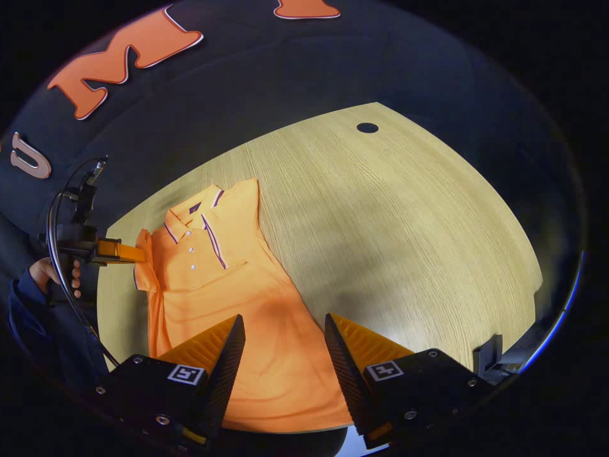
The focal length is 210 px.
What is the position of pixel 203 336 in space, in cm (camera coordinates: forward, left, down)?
(9.9, 6.0, 7.7)

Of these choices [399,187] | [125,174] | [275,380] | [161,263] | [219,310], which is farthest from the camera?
[125,174]

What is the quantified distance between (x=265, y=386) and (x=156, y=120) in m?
0.64

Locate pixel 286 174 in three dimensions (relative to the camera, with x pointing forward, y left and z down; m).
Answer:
(0.408, 0.035, -0.126)

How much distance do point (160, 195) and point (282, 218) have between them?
450 millimetres

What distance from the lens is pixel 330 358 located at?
8.39 inches

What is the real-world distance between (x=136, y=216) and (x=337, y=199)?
24.33 inches

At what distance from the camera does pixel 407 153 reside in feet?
1.19

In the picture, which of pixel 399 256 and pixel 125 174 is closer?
pixel 399 256

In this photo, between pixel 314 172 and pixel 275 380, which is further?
pixel 314 172

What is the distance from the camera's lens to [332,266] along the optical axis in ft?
0.93

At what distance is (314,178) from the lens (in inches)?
15.09

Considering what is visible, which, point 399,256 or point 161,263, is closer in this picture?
point 399,256

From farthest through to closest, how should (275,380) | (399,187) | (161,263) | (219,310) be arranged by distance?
1. (161,263)
2. (399,187)
3. (219,310)
4. (275,380)

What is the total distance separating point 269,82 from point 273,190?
1.022 ft

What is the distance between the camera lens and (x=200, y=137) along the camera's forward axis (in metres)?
0.44

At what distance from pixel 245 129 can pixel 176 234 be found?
36.0cm

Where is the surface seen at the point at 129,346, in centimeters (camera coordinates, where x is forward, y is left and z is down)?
(25.9, 39.5, 31.7)

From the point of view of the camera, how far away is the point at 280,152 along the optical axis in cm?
45.8

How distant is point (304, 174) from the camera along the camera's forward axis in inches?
15.54

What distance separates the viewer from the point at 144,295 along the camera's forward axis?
0.33 metres

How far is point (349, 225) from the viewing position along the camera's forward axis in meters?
0.31

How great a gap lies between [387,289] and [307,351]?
141 mm
